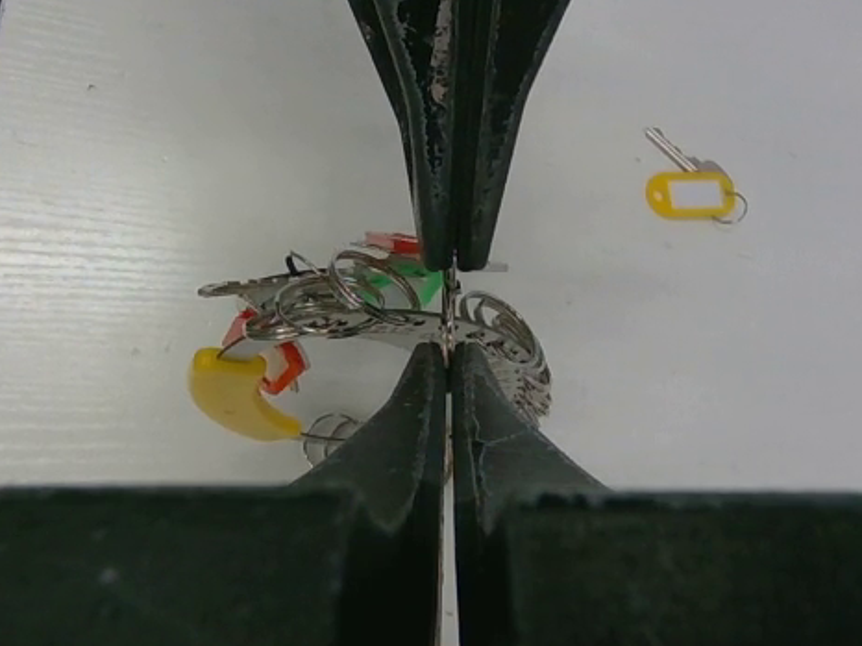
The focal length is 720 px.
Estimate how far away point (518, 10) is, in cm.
9.8
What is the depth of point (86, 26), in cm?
26.7
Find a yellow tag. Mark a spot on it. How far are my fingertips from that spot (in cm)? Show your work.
Where the fingertips would meet: at (451, 356), depth: about 14.9 cm
Yellow tag: at (685, 193), depth: about 34.5 cm
Ahead = object depth - fingertip depth = 34.5 - 14.9 = 19.6 cm
Right of the fingertips: about 11.0 cm
Down from the fingertips: about -5.6 cm
Distance = sqrt(ahead^2 + right^2 + down^2) = sqrt(19.6^2 + 11.0^2 + (-5.6)^2) = 23.2 cm
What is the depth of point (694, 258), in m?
0.34
